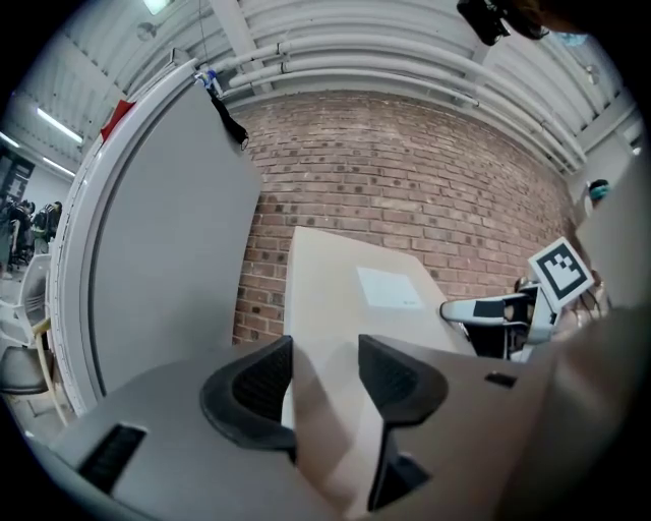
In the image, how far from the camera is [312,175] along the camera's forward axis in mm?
716

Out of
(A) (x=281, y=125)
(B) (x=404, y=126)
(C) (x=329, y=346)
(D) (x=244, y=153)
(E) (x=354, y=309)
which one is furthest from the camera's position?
(A) (x=281, y=125)

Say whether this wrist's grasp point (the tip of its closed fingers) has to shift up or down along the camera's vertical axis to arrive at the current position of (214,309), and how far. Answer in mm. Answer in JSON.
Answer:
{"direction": "down", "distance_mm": 114}

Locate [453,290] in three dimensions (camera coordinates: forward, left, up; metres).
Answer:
(0.546, -0.560, -0.129)

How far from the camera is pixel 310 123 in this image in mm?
800

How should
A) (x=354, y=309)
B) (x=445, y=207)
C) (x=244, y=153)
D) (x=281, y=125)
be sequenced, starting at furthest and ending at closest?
1. (x=281, y=125)
2. (x=445, y=207)
3. (x=244, y=153)
4. (x=354, y=309)

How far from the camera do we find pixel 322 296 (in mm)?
126

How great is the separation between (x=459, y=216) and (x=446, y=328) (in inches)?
29.69

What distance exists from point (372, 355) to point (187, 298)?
48.4cm

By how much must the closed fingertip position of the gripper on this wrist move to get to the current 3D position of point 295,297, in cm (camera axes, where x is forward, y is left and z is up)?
(0.9, 3.1, 2.4)

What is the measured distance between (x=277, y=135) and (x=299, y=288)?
1.12 meters

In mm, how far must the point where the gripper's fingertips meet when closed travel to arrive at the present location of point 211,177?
522

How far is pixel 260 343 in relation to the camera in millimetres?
77

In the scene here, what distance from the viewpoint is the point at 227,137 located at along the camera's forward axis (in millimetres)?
374

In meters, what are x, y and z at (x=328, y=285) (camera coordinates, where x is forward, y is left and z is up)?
(0.134, -0.004, -0.022)

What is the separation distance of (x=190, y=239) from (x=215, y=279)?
0.16 m

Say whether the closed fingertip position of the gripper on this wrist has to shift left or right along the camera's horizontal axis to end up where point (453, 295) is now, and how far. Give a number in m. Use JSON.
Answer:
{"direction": "right", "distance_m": 0.550}

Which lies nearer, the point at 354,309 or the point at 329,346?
the point at 329,346

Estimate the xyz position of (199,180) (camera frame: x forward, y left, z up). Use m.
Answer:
(0.327, 0.342, 0.222)

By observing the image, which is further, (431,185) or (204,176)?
(431,185)

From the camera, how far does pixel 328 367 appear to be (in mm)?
93

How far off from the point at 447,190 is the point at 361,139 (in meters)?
0.54

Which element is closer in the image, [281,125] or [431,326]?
[431,326]

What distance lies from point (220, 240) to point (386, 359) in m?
0.55

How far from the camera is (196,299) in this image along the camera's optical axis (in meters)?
0.37

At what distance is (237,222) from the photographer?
531 mm

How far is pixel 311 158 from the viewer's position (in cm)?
73.9
